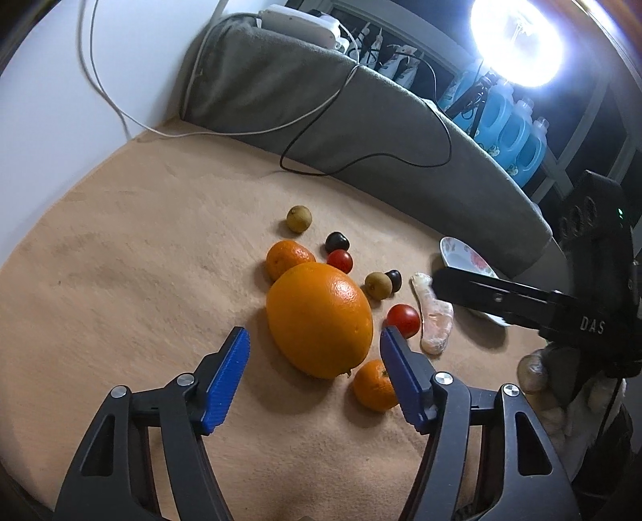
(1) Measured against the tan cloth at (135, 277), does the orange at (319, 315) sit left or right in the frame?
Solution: right
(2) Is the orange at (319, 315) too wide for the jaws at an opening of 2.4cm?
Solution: Yes
